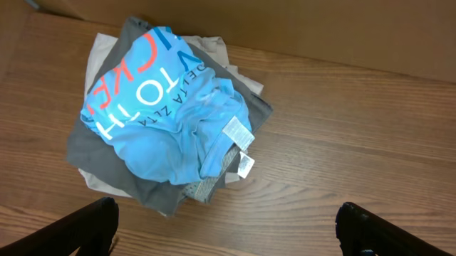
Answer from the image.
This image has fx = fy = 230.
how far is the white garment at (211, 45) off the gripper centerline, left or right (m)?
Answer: left 0.034 meters
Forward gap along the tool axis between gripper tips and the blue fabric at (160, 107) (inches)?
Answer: 9.5 inches
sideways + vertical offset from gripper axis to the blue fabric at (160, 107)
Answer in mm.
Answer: left 98 millimeters, down 46 millimeters
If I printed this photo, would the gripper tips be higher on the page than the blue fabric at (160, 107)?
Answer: no
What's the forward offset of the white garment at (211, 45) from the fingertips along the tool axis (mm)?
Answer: 402 millimeters
